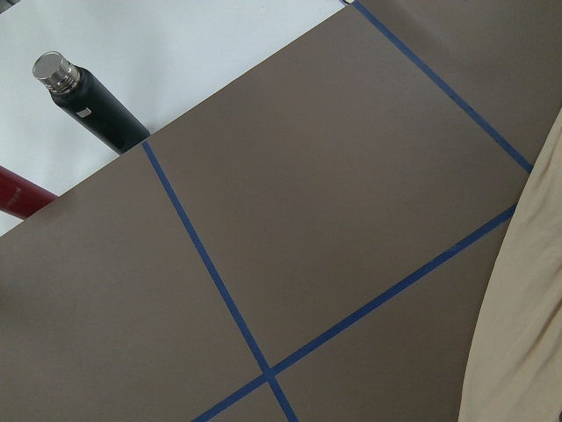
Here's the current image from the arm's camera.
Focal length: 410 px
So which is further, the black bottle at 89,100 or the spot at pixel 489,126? The black bottle at 89,100 is deeper.
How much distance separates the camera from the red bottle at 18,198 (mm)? I'd estimate 654 mm.
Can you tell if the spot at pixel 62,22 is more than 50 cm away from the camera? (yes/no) yes
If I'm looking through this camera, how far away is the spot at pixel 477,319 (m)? It's about 0.457 m away.
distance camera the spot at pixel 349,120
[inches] 22.8 in or so.
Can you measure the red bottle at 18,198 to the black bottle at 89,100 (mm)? About 201 mm, straight-line.
